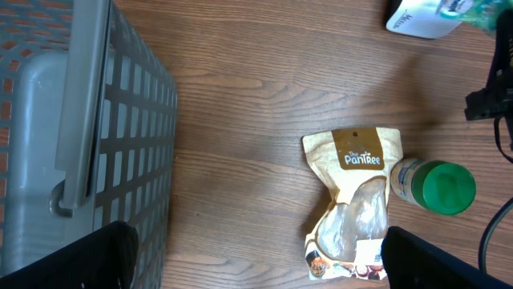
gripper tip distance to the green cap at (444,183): 0.324m
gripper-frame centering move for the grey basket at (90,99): left 0.082m / up 0.037m
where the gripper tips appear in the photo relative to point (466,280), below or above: above
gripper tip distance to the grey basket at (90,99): 0.104m
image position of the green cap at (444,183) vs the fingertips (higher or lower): higher
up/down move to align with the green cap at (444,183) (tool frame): down 0.111m
